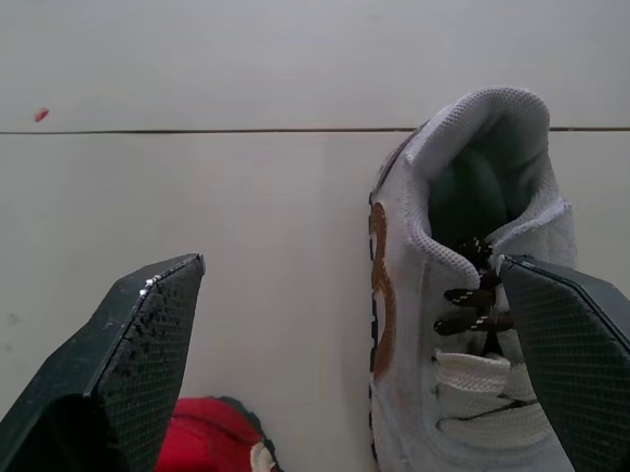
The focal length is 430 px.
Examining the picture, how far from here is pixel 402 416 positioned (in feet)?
0.47

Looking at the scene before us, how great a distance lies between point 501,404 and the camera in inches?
4.88

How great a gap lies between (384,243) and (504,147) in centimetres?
5.1

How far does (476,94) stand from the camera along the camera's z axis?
0.443 feet

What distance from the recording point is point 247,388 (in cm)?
17.2

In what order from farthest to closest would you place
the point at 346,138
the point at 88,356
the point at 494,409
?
the point at 346,138 > the point at 494,409 > the point at 88,356

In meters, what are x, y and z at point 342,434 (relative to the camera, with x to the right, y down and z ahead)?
(0.011, 0.077, 0.164)

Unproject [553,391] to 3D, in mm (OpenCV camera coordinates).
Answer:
(45, 29, 79)

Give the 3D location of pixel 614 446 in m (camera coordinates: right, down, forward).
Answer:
(0.045, 0.032, 0.064)

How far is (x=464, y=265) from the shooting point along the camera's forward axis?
120 millimetres

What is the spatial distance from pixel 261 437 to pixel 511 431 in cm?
8.3

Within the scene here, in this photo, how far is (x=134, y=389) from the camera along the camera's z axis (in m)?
0.07

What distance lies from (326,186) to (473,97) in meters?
0.08

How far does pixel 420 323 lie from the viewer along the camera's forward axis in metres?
0.13

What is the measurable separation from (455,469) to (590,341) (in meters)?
0.09

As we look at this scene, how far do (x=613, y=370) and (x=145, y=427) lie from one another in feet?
0.24

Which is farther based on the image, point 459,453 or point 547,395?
point 459,453

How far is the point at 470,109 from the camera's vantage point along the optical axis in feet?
0.45

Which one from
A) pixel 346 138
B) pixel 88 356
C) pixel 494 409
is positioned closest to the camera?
pixel 88 356

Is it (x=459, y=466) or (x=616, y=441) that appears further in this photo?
(x=459, y=466)

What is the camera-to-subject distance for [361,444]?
162 millimetres
